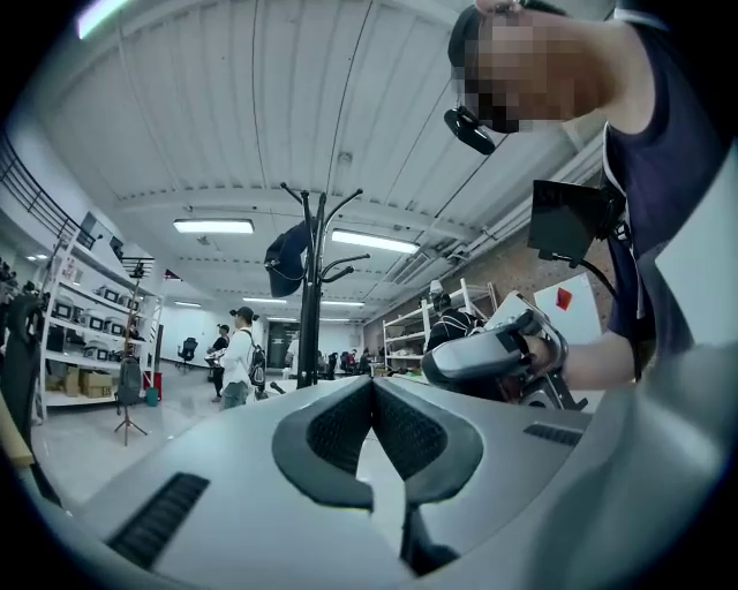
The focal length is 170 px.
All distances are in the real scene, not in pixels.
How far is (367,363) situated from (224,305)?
4.567 metres

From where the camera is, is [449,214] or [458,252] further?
[458,252]

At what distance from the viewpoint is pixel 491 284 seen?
2.214 m

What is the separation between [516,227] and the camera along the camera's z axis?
1700mm

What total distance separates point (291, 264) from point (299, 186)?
1688 mm

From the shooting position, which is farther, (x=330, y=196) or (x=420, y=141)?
(x=330, y=196)

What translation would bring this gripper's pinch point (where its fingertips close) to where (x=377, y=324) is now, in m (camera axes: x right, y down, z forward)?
(0.234, 0.833, 4.858)

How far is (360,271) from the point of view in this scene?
3668 millimetres

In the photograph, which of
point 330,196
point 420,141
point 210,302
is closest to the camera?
point 420,141

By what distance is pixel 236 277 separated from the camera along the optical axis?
3.298 m

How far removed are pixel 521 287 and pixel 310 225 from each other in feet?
8.242

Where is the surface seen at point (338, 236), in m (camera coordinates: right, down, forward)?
(-0.367, -0.681, 2.003)

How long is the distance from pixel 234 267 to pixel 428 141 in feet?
12.088

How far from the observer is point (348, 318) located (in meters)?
4.543

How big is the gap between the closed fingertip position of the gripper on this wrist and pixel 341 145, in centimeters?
181.9

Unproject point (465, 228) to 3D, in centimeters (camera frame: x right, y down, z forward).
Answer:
(143.8, -97.7, 233.2)

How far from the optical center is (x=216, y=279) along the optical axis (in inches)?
130.49

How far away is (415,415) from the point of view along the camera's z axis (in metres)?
0.077

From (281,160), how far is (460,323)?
2.125 metres

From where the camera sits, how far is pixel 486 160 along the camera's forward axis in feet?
4.333

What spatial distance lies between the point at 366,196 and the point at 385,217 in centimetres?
33.4

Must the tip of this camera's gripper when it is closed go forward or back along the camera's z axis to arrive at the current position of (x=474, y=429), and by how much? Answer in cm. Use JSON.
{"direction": "back", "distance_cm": 4.4}

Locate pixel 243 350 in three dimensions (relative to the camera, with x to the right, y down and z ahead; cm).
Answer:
(-112.9, 51.7, 133.3)

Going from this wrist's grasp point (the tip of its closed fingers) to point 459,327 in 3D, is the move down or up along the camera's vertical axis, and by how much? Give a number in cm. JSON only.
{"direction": "down", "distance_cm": 19.7}

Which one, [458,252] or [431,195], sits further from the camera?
[458,252]

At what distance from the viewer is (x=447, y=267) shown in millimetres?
2964

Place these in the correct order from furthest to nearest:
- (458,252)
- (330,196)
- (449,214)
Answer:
(458,252) → (449,214) → (330,196)
